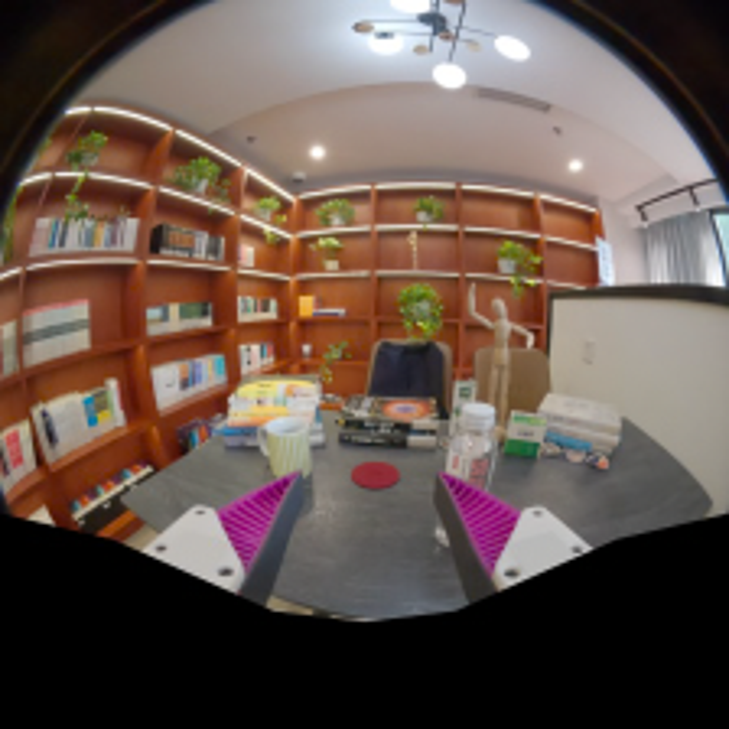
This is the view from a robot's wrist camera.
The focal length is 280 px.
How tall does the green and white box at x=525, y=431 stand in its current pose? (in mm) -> 80 millimetres
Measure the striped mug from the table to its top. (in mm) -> 95 millimetres
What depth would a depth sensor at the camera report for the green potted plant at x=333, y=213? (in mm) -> 2408 millimetres
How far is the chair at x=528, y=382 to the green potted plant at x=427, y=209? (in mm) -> 1823 millimetres
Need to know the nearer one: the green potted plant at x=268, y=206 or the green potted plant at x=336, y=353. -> the green potted plant at x=268, y=206
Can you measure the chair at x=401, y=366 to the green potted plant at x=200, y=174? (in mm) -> 1680 millimetres
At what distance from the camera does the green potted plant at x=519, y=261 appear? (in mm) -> 2084 millimetres
